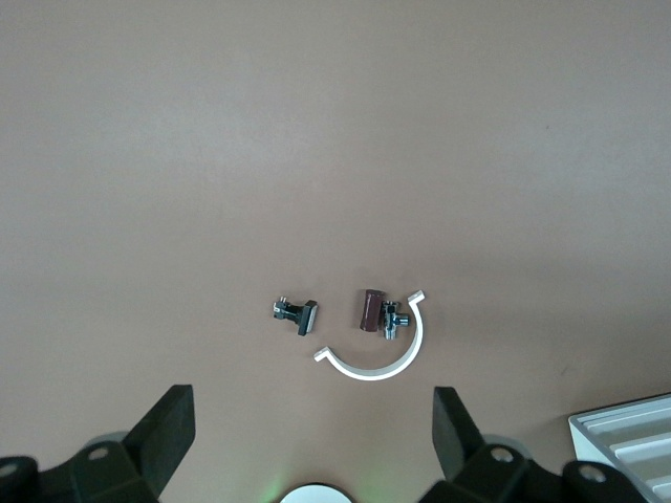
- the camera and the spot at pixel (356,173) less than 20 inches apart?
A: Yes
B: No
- B
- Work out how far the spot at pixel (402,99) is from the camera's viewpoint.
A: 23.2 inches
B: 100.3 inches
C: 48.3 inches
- A
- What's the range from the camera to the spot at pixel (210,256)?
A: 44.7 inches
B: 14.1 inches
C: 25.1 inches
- C
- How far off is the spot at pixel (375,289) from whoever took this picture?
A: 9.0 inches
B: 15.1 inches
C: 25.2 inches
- C
